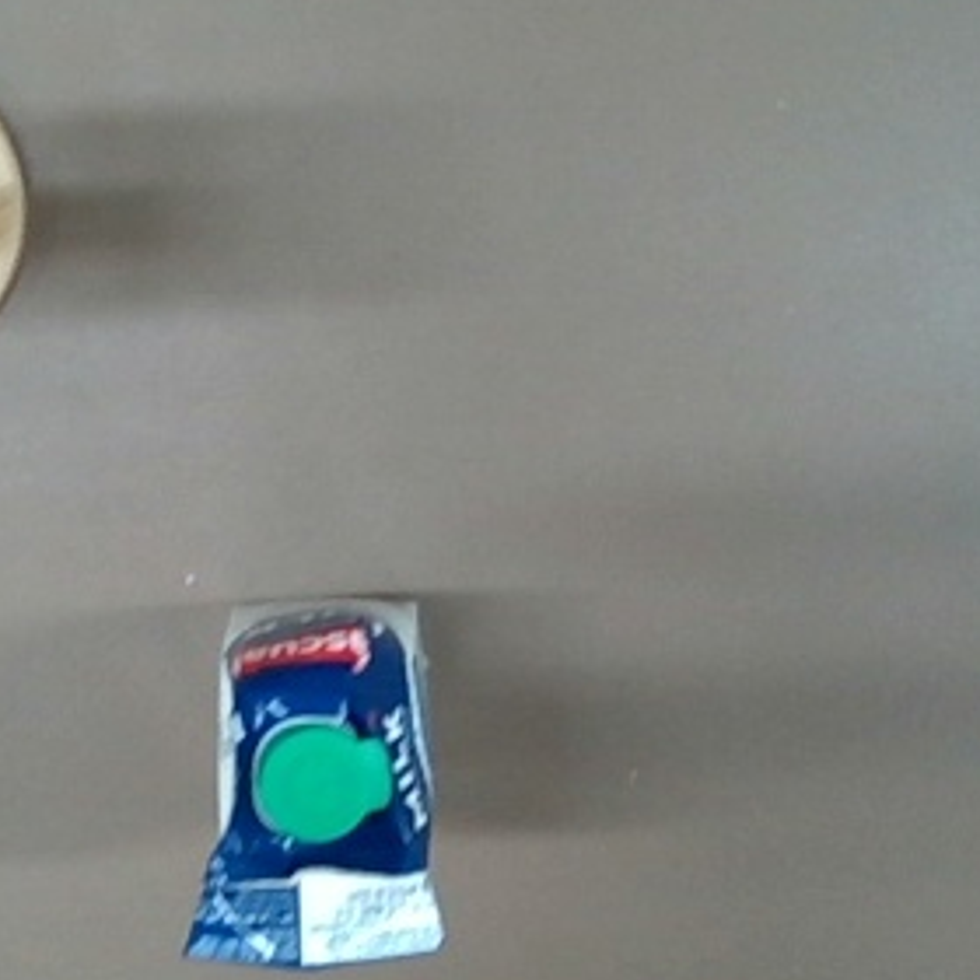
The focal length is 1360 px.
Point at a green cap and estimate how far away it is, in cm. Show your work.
Location: (323, 778)
Endpoints: (253, 782), (390, 782)
Span in the image = 390 - 253 = 137 px
Real span ≈ 3.6 cm
Distance from the camera = focal length × real span / span in the image = 1360 × 3.6 / 137 = 35.7 cm
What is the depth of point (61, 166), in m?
0.526
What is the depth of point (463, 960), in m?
0.574
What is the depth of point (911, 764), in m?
0.564
